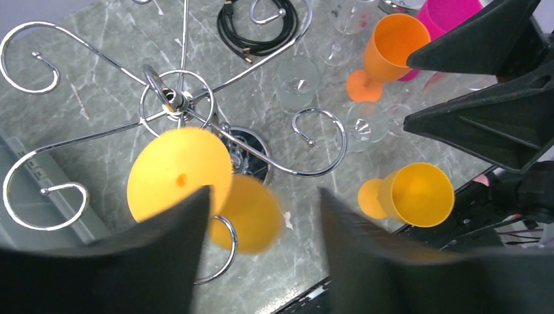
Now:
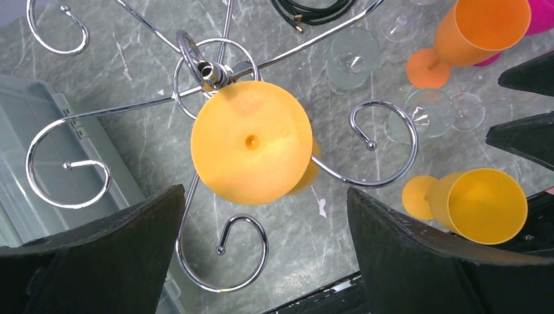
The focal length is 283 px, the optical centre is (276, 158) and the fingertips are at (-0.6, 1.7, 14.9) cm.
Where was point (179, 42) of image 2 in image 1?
[146, 73]
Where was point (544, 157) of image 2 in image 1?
[447, 137]
